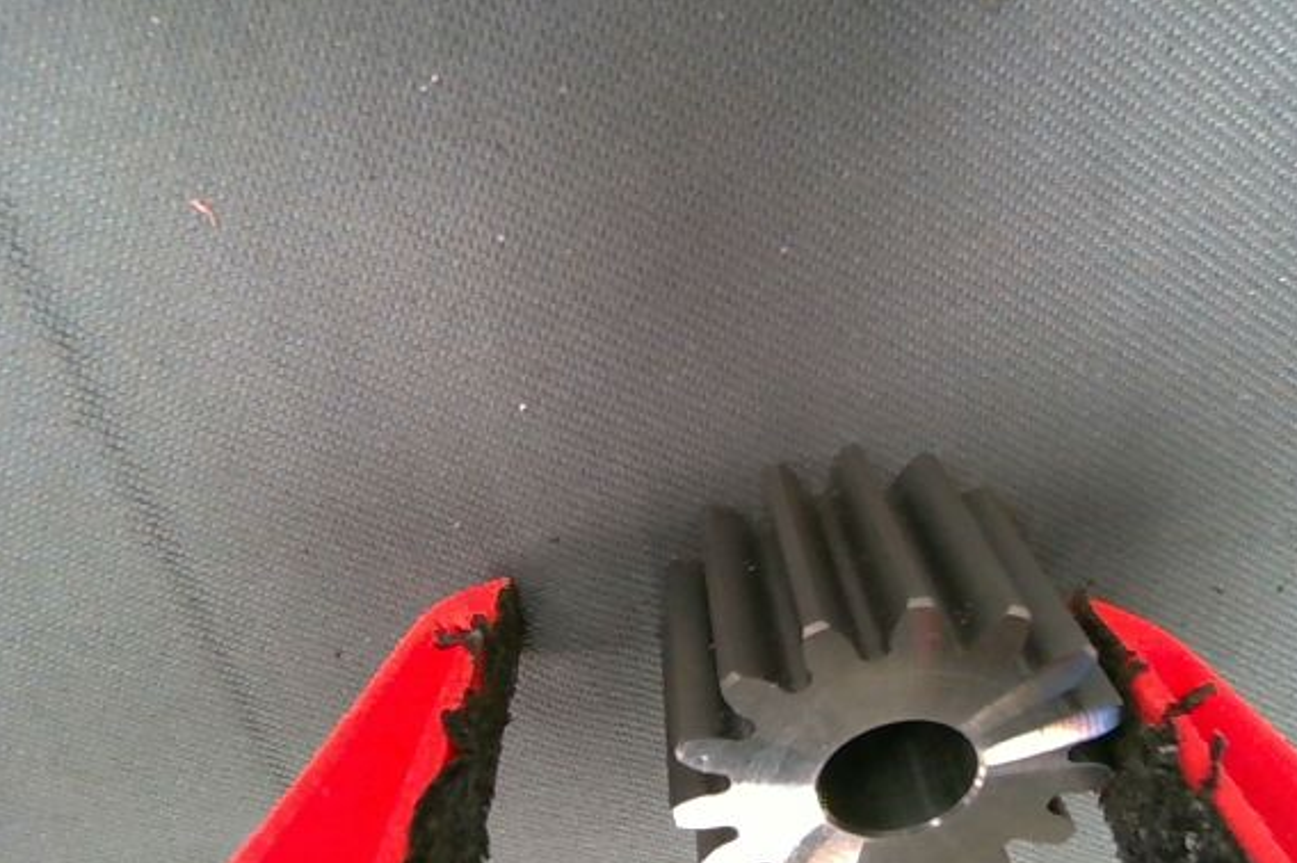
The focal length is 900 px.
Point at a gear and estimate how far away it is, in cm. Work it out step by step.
Pixel: (887, 690)
Opposite edges: (674, 812), (1041, 576)
Apparent span = sqrt((1041 - 674)^2 + (812 - 576)^2) = 436 px
Actual span ≈ 3.9 cm
Depth = focal length * actual span / apparent span = 900 * 3.9 / 436 = 8.1 cm
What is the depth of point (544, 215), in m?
0.081
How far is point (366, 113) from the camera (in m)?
0.075
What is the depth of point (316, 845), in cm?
6.1
